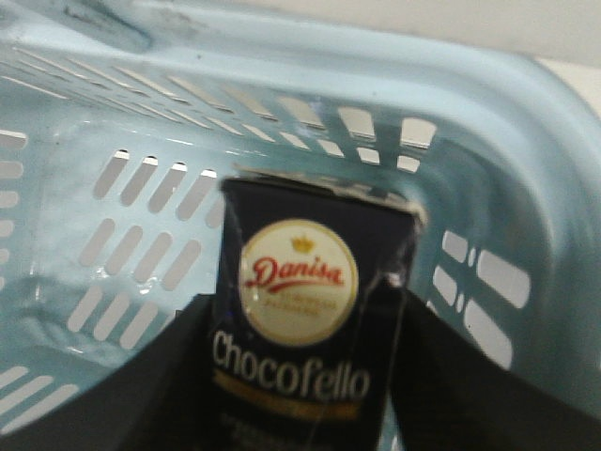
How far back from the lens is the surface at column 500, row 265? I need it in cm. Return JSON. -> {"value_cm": 12.4}
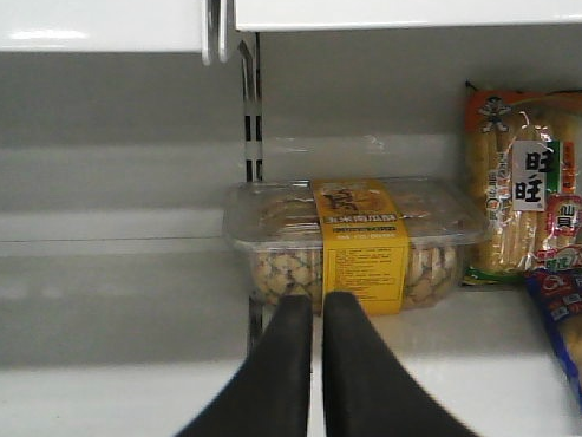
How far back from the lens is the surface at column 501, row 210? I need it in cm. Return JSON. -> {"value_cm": 56.8}
